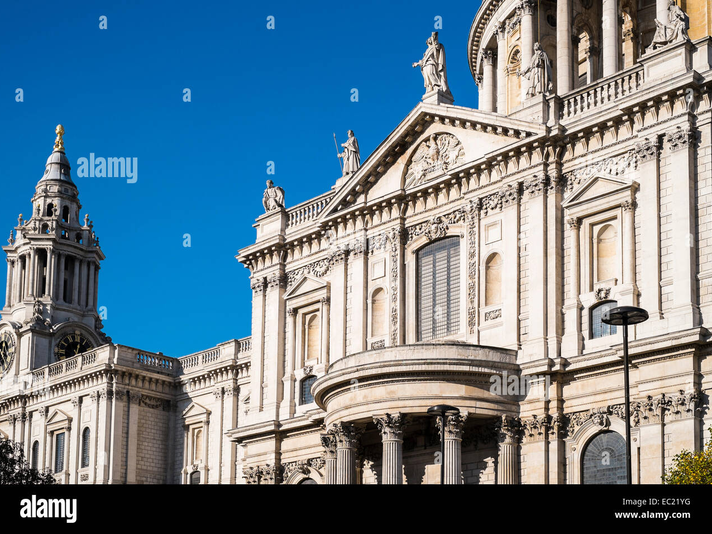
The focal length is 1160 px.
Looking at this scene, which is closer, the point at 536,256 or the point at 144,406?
the point at 536,256

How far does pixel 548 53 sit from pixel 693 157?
22.2 meters

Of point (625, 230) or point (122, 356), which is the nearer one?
point (625, 230)

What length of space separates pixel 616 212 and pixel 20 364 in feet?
159

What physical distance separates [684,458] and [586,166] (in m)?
13.2

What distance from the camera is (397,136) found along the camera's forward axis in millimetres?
46657

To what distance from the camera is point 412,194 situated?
150ft

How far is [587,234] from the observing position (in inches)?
1576

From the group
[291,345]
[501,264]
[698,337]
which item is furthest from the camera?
[291,345]

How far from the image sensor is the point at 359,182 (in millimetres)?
47906

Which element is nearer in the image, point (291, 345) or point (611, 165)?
point (611, 165)

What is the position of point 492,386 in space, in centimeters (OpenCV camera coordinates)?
(466, 407, 3960)

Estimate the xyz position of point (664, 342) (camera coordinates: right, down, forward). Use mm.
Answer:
(9556, 2346, 36007)

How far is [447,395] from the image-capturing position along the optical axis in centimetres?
3931

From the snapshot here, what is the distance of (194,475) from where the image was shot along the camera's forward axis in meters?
65.2

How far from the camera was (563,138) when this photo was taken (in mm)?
41380

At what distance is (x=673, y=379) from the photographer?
118 ft

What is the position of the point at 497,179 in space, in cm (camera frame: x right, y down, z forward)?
(523, -322, 4285)

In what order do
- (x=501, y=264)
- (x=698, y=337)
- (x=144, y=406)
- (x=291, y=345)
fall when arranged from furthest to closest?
(x=144, y=406)
(x=291, y=345)
(x=501, y=264)
(x=698, y=337)

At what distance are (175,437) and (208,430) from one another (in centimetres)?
355

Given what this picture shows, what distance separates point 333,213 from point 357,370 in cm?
1019

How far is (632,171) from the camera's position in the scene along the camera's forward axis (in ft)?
128

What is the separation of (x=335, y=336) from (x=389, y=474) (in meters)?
9.35
